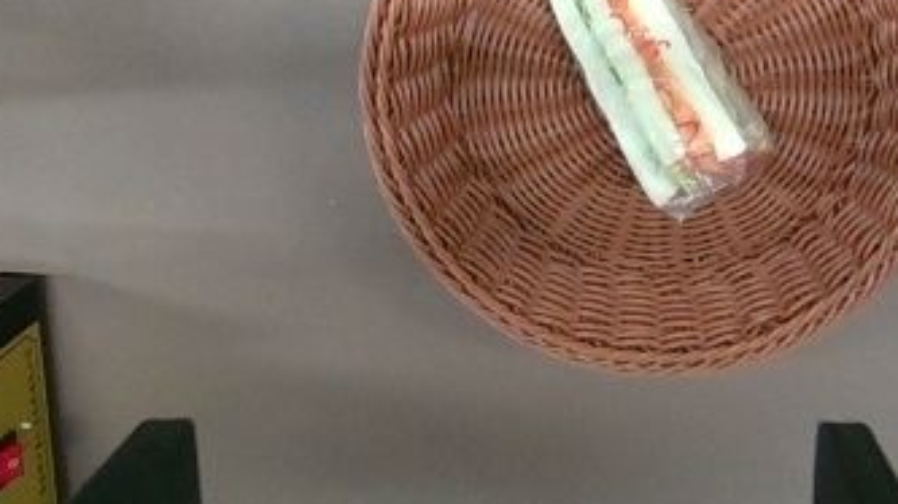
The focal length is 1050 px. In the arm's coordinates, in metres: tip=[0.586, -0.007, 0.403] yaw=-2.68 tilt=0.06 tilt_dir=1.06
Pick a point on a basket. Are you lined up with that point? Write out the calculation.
Basket: pixel (454, 168)
Going straight down, the gripper lands at: (596, 80)
Offset right in the picture: about -0.079 m
Offset up in the picture: about -0.060 m
Picture right, in the arm's axes = (cos(yaw), sin(yaw)) = (cos(-2.68), sin(-2.68)) = (-0.895, -0.445)
Picture up, in the arm's axes = (-sin(yaw), cos(yaw)) = (0.445, -0.895)
Move = offset right * picture right + offset up * picture up = -0.079 * (-0.895, -0.445) + (-0.060) * (0.445, -0.895) = (0.044, 0.089) m
New position = tip + move = (0.586, -0.007) + (0.044, 0.089) = (0.630, 0.082) m
Distance to move = sqrt(0.044^2 + 0.089^2) = 0.099 m
Lined up (within 0.02 m)? 0.099 >= 0.02, so no
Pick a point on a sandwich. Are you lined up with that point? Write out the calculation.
Sandwich: pixel (656, 63)
Going straight down, the gripper lands at: (596, 80)
Offset right in the picture: about 0.027 m
Offset up in the picture: about 0.009 m
Picture right, in the arm's axes = (cos(yaw), sin(yaw)) = (cos(-2.68), sin(-2.68)) = (-0.895, -0.445)
Picture up, in the arm's axes = (-sin(yaw), cos(yaw)) = (0.445, -0.895)
Move = offset right * picture right + offset up * picture up = 0.027 * (-0.895, -0.445) + 0.009 * (0.445, -0.895) = (-0.020, -0.020) m
New position = tip + move = (0.586, -0.007) + (-0.020, -0.020) = (0.566, -0.027) m
Distance to move = sqrt((-0.020)^2 + (-0.020)^2) = 0.028 m
Lined up (within 0.02 m)? 0.028 >= 0.02, so no
